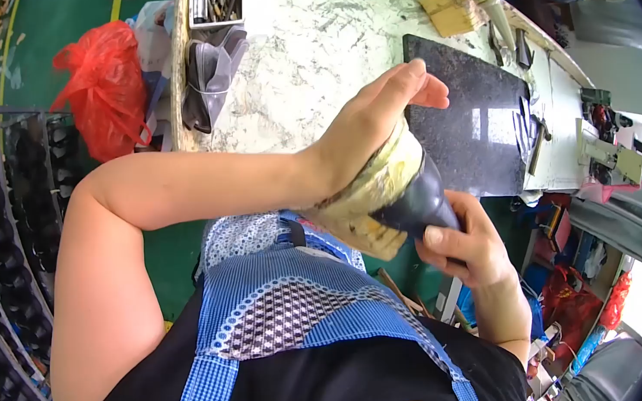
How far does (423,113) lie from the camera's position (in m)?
0.520

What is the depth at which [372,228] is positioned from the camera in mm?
254

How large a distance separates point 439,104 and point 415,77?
3.01 inches

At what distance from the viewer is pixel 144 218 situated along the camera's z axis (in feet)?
0.591

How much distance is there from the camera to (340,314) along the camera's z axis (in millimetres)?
208

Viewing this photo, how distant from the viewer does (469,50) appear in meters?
0.526

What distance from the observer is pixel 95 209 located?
0.531 ft

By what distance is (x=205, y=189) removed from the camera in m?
0.186

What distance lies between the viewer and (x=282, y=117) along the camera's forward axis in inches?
18.45

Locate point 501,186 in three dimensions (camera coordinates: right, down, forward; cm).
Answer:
(52.0, -3.6, 63.8)

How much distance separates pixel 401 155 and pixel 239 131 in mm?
358

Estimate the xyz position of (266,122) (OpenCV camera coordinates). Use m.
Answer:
(-0.096, -0.141, 0.463)

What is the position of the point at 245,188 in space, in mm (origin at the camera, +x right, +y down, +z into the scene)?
(-55, -9, 190)

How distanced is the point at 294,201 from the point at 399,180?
0.076 m

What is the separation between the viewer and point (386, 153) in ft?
0.556
